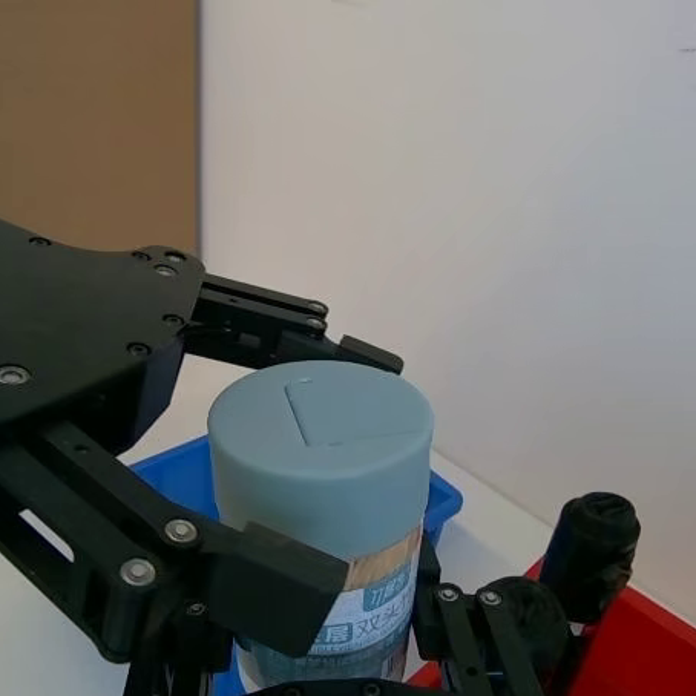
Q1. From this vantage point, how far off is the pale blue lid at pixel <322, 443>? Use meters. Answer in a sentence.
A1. From the viewpoint of this photo, the pale blue lid at pixel <322, 443> is 0.114 meters away.

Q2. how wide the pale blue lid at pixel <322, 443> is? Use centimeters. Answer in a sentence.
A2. The width of the pale blue lid at pixel <322, 443> is 4.4 centimeters.

